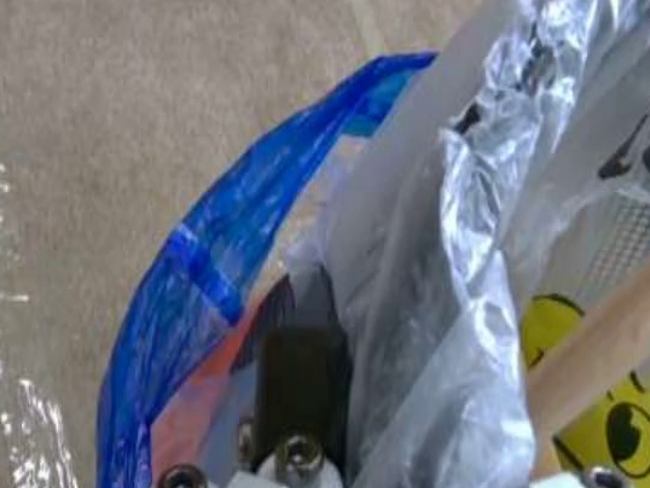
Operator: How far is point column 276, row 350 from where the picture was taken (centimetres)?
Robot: Point column 276, row 350 sits about 13.4 cm away.
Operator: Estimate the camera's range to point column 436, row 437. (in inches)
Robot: Point column 436, row 437 sits about 4.1 in away.
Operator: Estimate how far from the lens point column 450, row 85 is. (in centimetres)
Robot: Roughly 15.6 cm.
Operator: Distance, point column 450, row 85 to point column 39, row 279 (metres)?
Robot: roughly 0.400 m
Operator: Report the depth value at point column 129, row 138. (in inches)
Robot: 21.8 in from the camera.
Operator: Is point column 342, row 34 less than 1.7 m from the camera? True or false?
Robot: true
